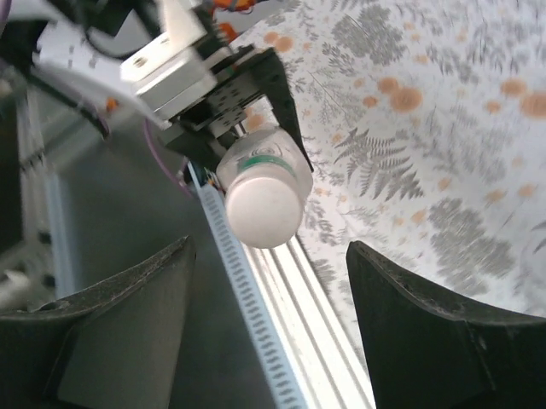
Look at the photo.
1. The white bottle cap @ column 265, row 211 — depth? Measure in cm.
16.5
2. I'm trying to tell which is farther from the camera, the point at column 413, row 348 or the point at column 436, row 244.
point at column 436, row 244
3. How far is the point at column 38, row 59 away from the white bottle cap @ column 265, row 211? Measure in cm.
45.2
